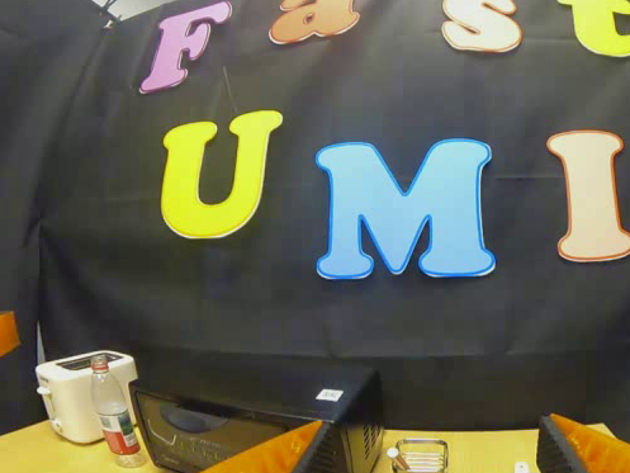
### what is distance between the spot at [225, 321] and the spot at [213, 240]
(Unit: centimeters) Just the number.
20.4

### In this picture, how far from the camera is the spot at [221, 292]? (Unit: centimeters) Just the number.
88.6

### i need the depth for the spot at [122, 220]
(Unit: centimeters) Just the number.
98.3

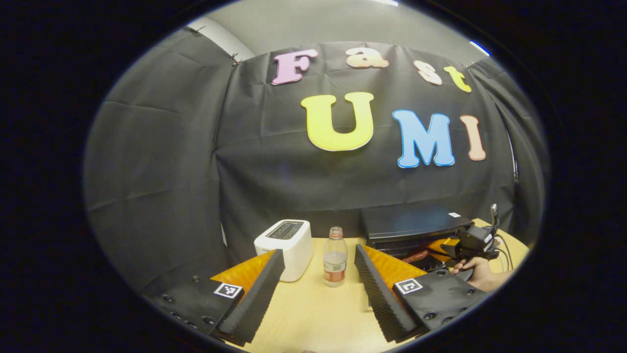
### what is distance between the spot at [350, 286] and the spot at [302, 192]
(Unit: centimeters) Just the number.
49.2

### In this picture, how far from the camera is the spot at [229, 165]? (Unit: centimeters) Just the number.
73.1

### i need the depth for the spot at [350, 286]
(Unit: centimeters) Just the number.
37.1

